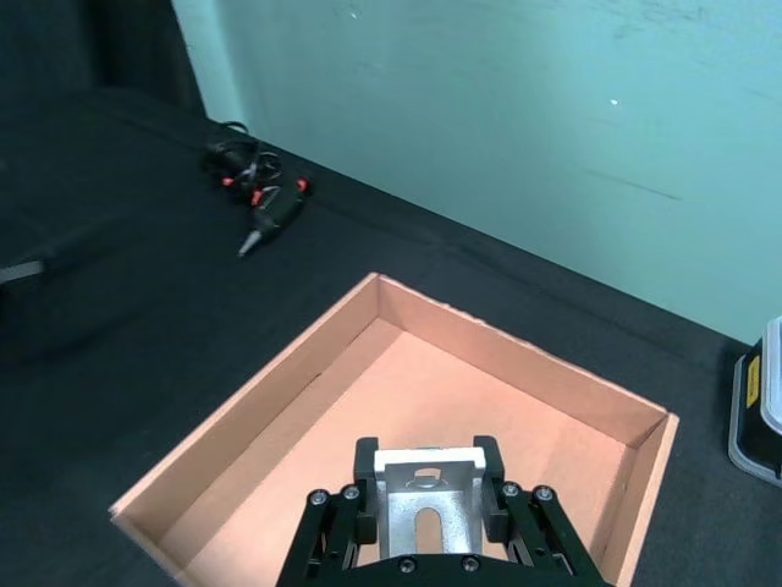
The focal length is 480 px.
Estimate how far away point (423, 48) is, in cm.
67.2
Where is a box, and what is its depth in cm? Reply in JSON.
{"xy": [395, 366], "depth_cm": 32.2}
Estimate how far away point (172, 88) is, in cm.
83.7
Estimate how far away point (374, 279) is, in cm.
33.0
